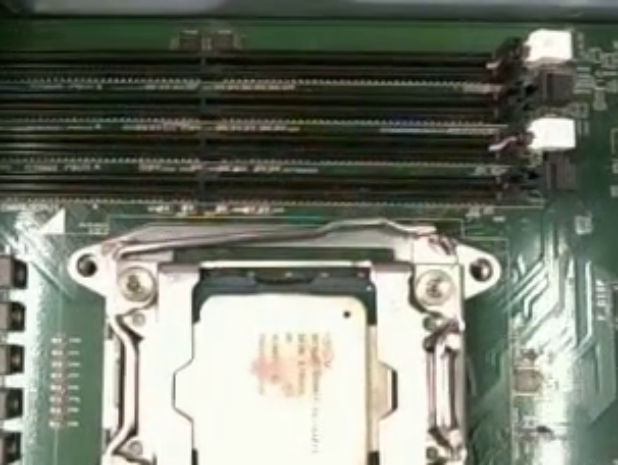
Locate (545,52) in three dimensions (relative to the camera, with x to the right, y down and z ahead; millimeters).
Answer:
(53, -41, 189)

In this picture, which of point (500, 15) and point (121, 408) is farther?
point (500, 15)

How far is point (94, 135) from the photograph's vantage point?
19.2cm

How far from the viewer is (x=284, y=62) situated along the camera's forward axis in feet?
0.653

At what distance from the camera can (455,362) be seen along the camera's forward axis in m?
0.189

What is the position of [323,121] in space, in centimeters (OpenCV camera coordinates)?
(0.3, -2.7, 20.0)

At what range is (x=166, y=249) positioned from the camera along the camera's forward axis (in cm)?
18.9

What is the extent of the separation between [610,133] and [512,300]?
49 mm

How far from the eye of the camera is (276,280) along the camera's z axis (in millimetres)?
192

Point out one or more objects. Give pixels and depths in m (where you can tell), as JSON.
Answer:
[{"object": "thin wire locking lever", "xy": [276, 231]}, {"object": "cpu cover", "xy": [125, 370], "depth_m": 0.183}]

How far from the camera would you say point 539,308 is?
19.9cm

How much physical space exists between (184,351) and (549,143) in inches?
3.70

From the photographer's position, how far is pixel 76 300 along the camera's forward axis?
189 millimetres

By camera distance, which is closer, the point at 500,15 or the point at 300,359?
the point at 300,359

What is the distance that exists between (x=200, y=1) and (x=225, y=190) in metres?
0.048

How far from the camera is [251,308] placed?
185mm
